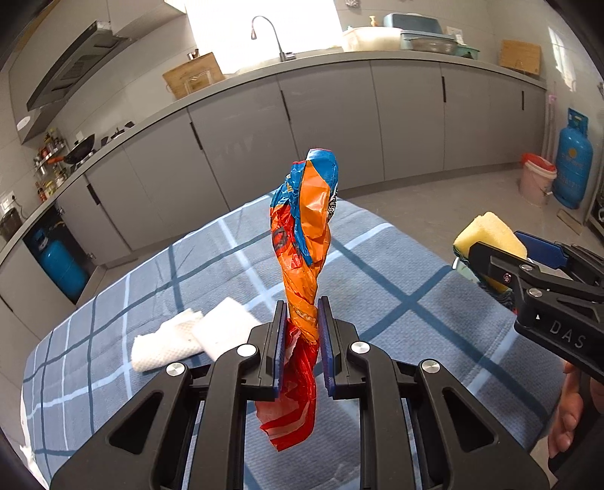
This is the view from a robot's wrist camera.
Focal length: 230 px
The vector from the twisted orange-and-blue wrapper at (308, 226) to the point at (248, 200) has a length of 112.7 centimeters.
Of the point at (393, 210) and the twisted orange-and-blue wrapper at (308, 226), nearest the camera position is the twisted orange-and-blue wrapper at (308, 226).
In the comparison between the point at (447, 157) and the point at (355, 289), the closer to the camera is the point at (355, 289).
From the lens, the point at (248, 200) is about 118.5 centimeters away.
